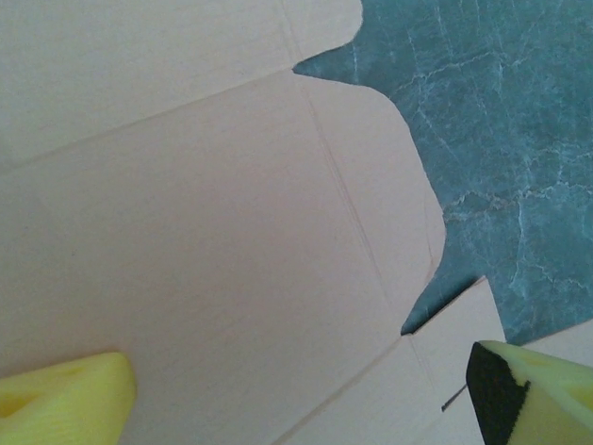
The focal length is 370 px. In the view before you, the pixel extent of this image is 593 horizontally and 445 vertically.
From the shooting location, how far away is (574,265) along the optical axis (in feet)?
0.634

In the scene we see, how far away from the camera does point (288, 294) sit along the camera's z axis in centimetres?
11.6

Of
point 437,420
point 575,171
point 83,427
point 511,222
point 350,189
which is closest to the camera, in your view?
point 83,427

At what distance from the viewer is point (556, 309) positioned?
0.186 metres

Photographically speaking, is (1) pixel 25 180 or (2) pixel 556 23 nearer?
(1) pixel 25 180

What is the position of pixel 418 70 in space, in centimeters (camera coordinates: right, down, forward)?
(4.6, -5.8, 14.2)

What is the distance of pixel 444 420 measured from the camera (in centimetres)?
15.0

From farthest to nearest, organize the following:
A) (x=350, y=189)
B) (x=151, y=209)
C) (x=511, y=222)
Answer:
(x=511, y=222)
(x=350, y=189)
(x=151, y=209)

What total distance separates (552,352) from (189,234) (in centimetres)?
18.8

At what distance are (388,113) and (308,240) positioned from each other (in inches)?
2.23

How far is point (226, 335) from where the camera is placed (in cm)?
10.8

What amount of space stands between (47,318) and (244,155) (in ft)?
0.215

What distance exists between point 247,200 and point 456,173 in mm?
91

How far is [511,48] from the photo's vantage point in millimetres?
167

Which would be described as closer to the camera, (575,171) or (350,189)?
(350,189)

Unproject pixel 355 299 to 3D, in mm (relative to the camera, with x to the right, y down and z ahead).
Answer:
(21, 27, 129)

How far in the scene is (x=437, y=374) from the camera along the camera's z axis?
14.8 centimetres

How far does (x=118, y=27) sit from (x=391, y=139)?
9.3 centimetres

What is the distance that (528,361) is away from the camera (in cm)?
7.6

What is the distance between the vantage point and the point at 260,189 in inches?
4.40

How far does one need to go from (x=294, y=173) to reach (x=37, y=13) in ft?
0.249

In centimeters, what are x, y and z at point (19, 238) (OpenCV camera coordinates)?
(-6.5, 0.4, 8.5)

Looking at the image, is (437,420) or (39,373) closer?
(39,373)
